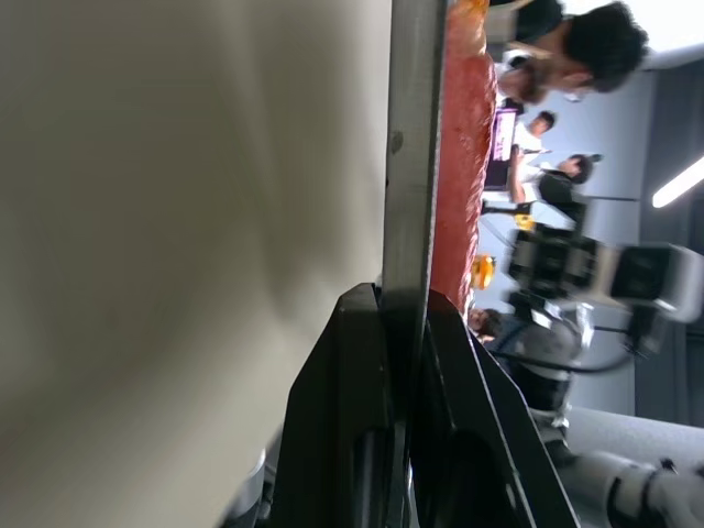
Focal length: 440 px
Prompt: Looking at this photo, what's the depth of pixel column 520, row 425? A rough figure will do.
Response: Its depth is about 6 cm.

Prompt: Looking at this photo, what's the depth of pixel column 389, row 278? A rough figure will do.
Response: Its depth is about 7 cm.

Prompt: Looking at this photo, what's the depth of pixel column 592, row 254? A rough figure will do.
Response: Its depth is about 30 cm.

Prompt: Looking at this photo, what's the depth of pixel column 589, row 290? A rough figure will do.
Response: Its depth is about 30 cm.

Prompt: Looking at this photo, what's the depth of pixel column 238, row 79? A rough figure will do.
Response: Its depth is about 12 cm.

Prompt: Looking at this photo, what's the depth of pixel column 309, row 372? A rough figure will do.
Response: Its depth is about 7 cm.

